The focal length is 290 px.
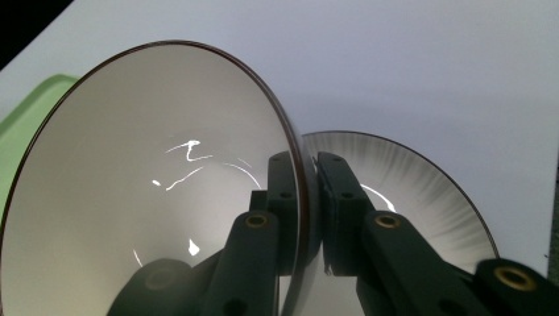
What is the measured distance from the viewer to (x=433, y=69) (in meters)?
0.255

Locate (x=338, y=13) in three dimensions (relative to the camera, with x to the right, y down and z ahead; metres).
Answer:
(0.069, -0.167, 0.331)

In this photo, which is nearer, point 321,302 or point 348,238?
point 348,238

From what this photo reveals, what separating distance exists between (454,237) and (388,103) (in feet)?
0.409

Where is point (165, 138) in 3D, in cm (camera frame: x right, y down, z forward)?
(-6.1, -1.0, 15.3)

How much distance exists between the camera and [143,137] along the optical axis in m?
0.160

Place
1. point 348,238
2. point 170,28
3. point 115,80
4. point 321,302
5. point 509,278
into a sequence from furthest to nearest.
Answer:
point 170,28 → point 321,302 → point 115,80 → point 348,238 → point 509,278

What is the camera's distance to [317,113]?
0.872 feet

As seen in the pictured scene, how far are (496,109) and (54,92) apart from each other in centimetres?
53.7

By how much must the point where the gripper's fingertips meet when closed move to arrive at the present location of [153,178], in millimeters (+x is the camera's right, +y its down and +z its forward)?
(-78, 5, 46)

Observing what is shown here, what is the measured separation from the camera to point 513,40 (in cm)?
24.7

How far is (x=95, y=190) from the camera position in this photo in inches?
6.30

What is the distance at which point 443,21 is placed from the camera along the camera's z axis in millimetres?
279

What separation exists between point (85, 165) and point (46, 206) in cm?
2.8

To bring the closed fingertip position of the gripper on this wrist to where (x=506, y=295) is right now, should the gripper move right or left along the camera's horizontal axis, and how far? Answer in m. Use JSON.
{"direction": "right", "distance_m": 0.030}

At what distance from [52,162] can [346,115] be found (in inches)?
8.46

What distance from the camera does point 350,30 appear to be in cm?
31.1

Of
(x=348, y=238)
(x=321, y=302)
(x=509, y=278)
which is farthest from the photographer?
(x=321, y=302)

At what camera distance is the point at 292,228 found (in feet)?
0.244

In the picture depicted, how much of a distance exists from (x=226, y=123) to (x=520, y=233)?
19.2 centimetres

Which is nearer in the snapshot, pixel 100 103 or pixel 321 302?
pixel 100 103

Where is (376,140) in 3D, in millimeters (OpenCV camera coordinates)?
(69, -12, 203)

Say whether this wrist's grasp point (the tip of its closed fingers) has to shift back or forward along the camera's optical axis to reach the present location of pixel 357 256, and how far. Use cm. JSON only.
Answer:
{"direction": "back", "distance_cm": 3.8}

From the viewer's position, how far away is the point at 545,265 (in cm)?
16.7

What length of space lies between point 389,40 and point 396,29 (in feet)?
0.054

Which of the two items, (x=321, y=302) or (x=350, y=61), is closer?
(x=321, y=302)

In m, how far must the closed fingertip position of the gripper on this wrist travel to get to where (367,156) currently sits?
0.108
